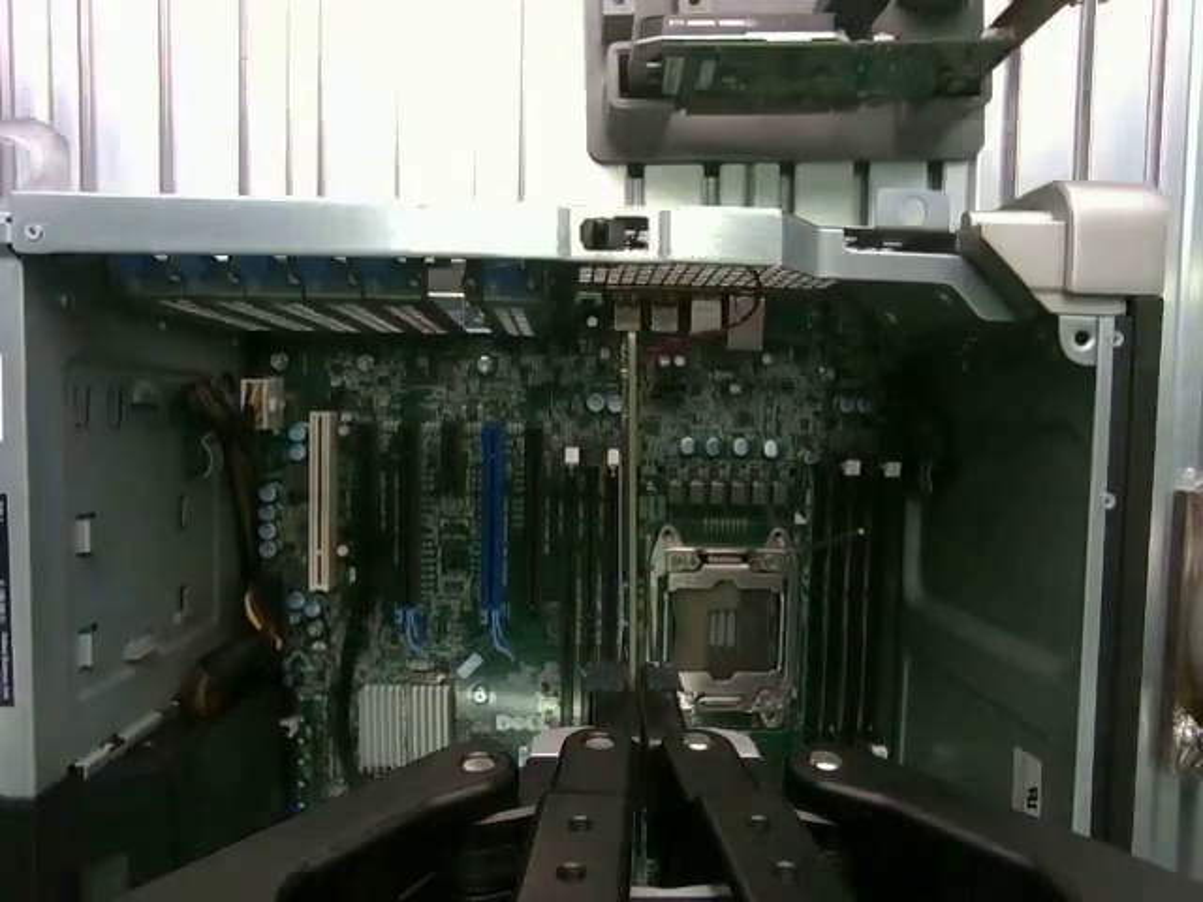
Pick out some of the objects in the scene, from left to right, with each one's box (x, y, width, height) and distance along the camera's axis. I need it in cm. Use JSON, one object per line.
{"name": "green circuit board", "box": [254, 303, 629, 505], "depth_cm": 36.9}
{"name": "silver heatsink", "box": [357, 682, 98, 90], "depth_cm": 36.7}
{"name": "silver CPU socket", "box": [648, 526, 151, 201], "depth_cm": 37.4}
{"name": "green circuit board", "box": [660, 30, 355, 83], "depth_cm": 32.2}

